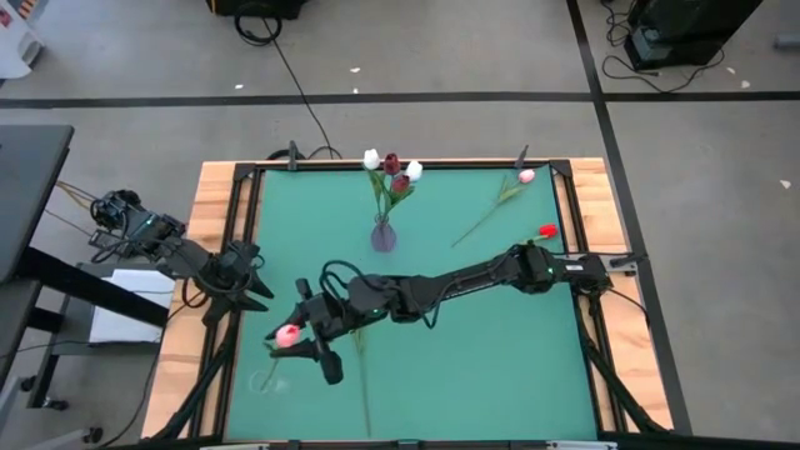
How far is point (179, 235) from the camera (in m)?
0.713
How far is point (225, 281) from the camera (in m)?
0.746
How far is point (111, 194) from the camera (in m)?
0.810
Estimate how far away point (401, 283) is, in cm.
70.2
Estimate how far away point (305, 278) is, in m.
0.699
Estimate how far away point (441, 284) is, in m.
0.699
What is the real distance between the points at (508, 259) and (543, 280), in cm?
9.3
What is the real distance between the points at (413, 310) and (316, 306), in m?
0.166
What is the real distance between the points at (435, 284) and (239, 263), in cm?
35.9
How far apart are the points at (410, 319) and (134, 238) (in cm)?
50.7
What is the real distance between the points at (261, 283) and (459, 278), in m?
0.407
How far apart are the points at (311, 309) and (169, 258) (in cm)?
25.9
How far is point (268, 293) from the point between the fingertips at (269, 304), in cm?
2.3
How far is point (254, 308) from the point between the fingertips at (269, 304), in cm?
3.6
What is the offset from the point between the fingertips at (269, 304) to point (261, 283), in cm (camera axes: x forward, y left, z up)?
0.1, 1.6, 4.4
